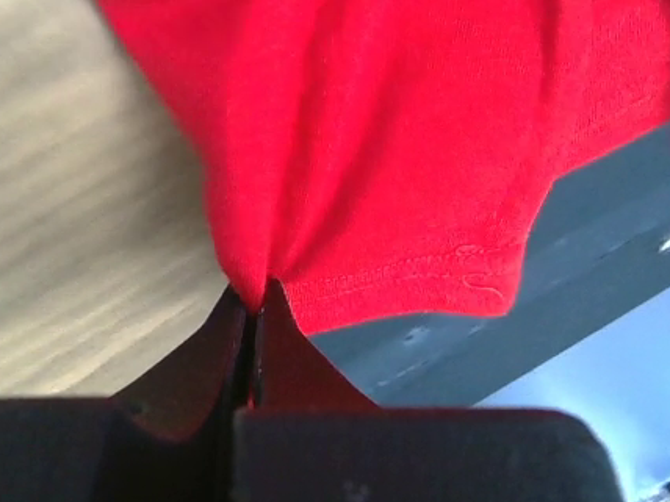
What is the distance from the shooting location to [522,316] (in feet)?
0.878

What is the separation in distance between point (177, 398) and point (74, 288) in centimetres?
8.6

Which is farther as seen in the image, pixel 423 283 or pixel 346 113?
pixel 423 283

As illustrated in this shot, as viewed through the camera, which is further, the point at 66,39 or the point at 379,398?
the point at 379,398

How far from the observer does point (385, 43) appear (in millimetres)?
130

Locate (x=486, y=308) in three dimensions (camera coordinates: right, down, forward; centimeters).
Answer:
(4.2, 1.6, 17.5)

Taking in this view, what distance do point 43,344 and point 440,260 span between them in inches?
4.19

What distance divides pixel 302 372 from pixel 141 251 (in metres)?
0.078

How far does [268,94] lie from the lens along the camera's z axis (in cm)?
11.8

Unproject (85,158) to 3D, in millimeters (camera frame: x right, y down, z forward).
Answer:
(-54, -20, 126)

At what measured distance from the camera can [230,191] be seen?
122 mm

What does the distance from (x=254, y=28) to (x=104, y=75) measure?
1.26 inches

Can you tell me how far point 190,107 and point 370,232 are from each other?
0.053m

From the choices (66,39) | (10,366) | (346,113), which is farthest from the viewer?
(10,366)

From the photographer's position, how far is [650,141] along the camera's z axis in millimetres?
223

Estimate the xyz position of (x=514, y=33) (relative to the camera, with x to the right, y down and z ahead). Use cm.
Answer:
(4.0, -4.9, 13.8)

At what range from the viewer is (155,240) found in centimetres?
15.0

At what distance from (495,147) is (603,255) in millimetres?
143

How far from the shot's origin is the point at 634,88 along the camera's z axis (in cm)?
16.1

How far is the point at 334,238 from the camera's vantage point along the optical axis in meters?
0.144

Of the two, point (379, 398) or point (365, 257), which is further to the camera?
point (379, 398)

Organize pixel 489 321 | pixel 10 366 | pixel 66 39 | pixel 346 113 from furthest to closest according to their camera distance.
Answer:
pixel 489 321 > pixel 10 366 > pixel 346 113 > pixel 66 39

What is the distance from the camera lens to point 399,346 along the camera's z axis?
241mm
